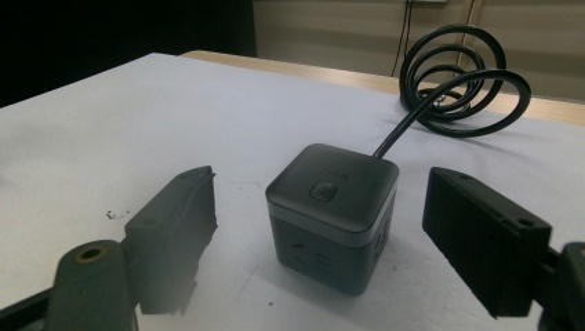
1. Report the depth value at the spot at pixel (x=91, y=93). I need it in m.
~0.456m
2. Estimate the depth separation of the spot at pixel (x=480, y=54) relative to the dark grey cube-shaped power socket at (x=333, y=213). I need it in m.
~1.042m
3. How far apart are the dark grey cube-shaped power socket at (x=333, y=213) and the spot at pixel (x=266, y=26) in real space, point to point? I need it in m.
~1.704m
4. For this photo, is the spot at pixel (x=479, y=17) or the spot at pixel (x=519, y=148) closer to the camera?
The spot at pixel (x=519, y=148)
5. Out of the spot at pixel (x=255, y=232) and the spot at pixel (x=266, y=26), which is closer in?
The spot at pixel (x=255, y=232)
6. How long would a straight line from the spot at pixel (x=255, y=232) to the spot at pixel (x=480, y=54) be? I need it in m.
~1.338m
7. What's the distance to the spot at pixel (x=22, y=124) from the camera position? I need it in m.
~0.384m
